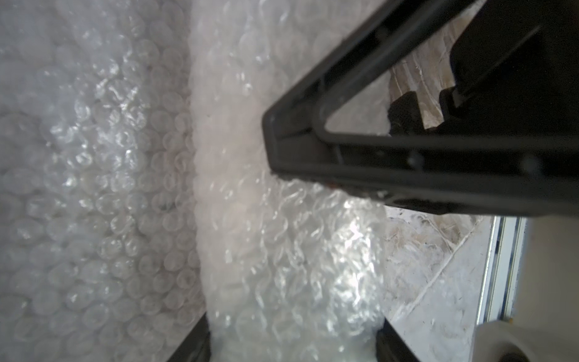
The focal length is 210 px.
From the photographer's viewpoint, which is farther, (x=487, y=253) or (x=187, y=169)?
(x=487, y=253)

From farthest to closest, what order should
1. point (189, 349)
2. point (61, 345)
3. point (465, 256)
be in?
point (465, 256) > point (61, 345) > point (189, 349)

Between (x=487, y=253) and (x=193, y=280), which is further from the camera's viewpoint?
(x=487, y=253)

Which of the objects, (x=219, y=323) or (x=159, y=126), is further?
(x=159, y=126)

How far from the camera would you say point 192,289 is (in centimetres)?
10.9

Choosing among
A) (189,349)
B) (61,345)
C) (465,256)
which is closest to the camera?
(189,349)

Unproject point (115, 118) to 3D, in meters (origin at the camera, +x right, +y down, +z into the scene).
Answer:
(-0.082, -0.027, 0.098)

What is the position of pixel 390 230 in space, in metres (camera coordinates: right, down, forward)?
(0.078, 0.036, 0.160)

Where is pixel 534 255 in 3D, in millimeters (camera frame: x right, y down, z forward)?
(275, 78, 233)

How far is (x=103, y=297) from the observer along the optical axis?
0.313ft

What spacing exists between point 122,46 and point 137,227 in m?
0.081

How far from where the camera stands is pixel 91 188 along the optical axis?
94mm

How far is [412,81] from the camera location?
166 mm

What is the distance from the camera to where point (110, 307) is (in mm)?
96

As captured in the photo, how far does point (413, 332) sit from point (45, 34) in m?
0.284

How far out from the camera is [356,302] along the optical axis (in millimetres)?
63

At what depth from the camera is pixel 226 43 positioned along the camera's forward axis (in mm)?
59

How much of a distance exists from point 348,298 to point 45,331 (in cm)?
13.1

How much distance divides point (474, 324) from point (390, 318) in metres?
0.114

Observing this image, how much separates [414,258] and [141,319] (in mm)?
189

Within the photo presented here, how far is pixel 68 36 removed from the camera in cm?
9.2

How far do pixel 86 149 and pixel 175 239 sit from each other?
0.055 meters

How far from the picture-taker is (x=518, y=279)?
0.224m
